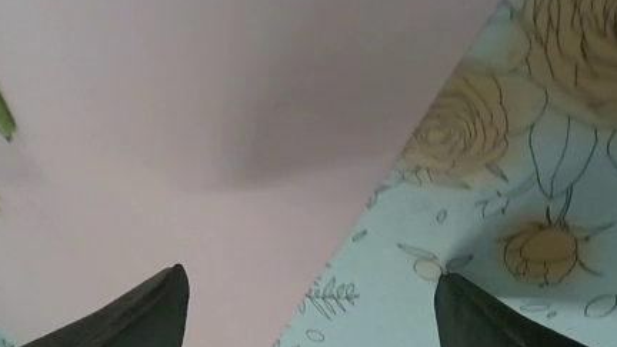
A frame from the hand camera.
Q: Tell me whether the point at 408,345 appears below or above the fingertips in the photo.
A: The point at 408,345 appears below the fingertips in the photo.
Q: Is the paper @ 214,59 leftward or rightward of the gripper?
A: Pretty sure it's left.
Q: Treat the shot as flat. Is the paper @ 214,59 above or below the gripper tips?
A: The paper @ 214,59 appears above the gripper tips in the shot.
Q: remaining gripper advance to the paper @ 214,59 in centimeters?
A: Approx. 3.6 cm.
